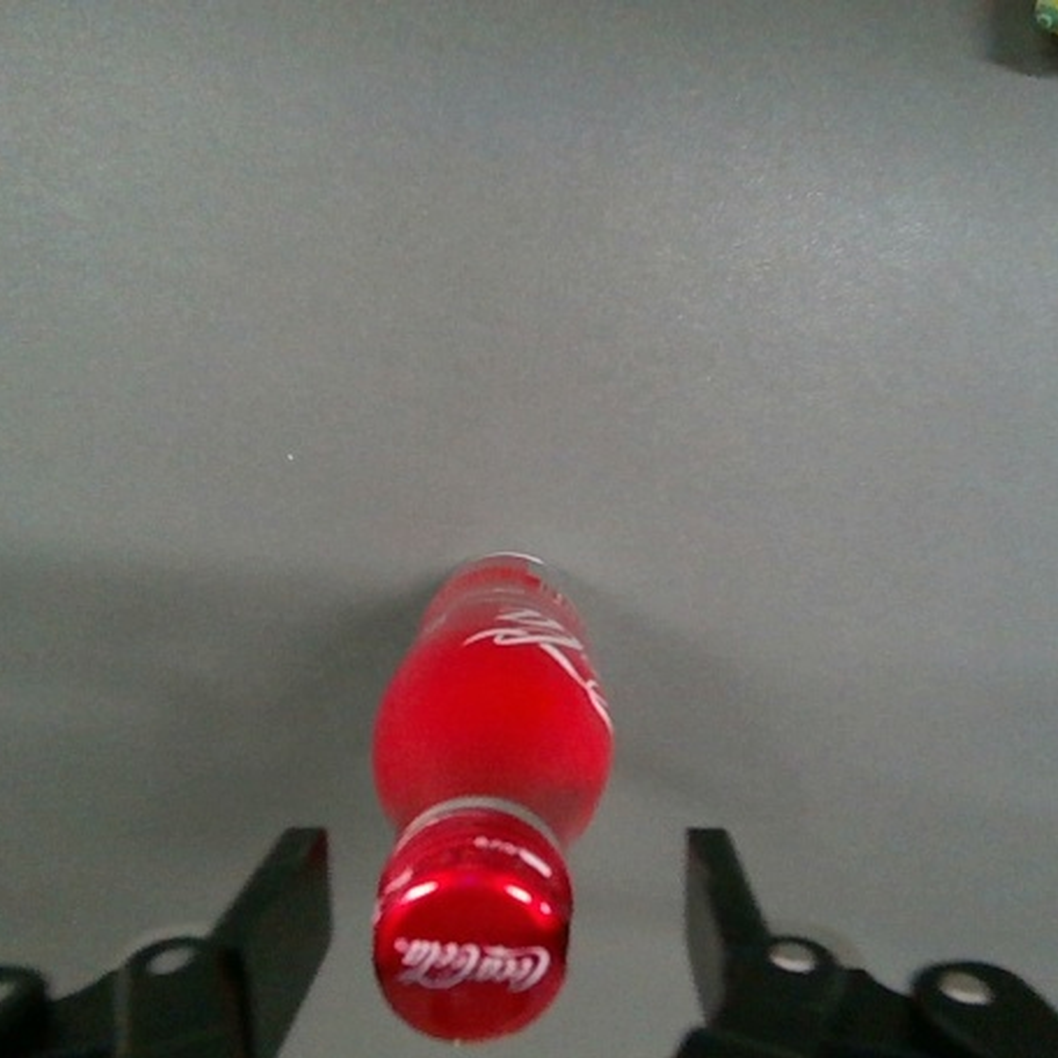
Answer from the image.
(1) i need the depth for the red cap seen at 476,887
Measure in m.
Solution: 0.117 m
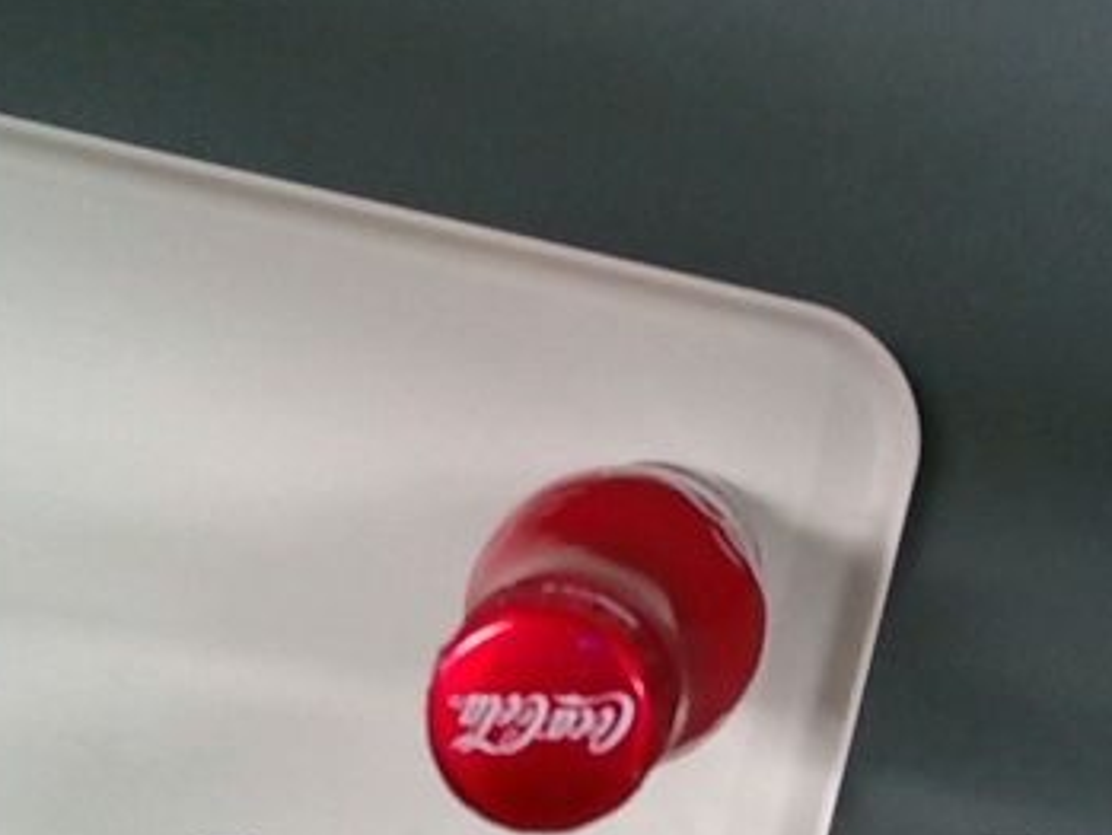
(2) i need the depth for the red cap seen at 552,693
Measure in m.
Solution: 0.138 m
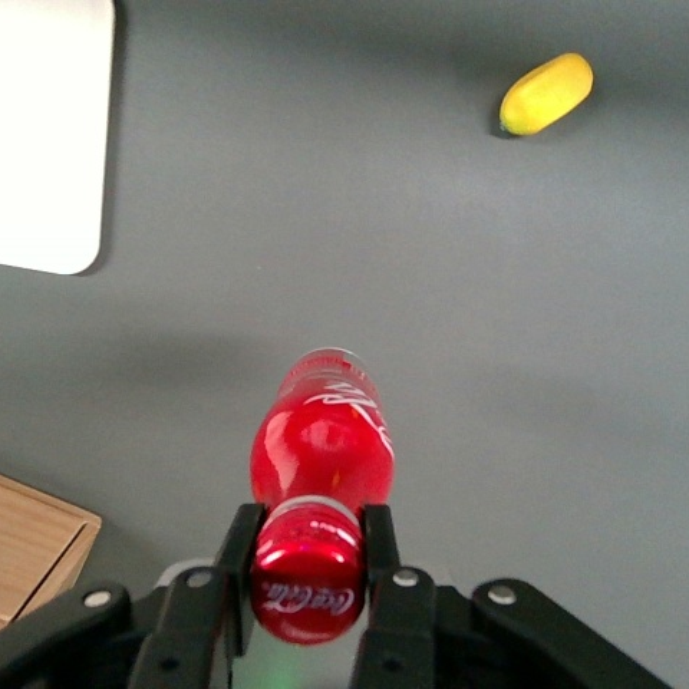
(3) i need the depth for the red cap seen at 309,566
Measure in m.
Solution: 0.120 m
